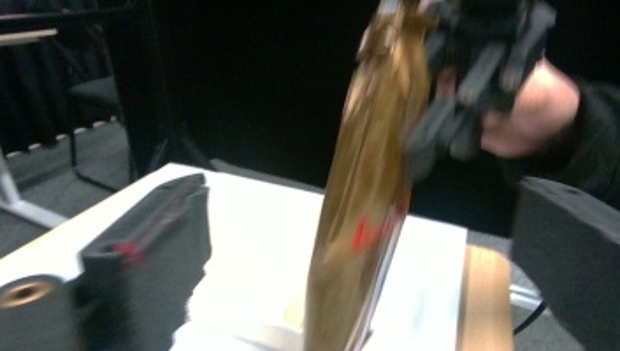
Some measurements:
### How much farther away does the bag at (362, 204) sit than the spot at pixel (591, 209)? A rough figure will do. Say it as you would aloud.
Seven centimetres

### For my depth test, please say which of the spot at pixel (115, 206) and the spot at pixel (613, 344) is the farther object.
The spot at pixel (115, 206)

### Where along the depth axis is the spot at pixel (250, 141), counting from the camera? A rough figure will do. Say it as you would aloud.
One hundred thirty-four centimetres

